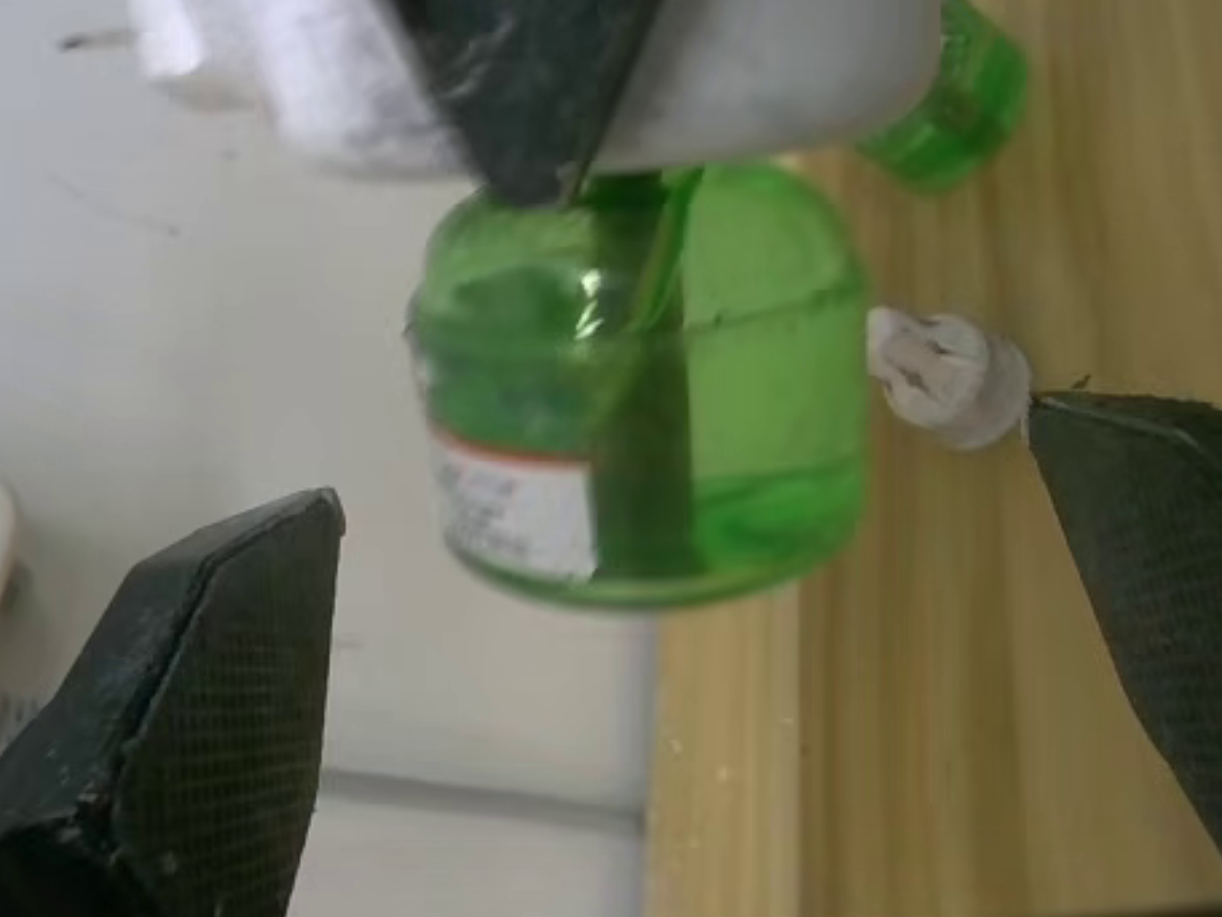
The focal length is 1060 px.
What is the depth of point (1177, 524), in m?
0.078
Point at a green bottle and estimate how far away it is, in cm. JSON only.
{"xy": [963, 121], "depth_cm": 24.5}
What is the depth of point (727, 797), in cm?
25.3
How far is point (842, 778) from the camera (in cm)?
23.1
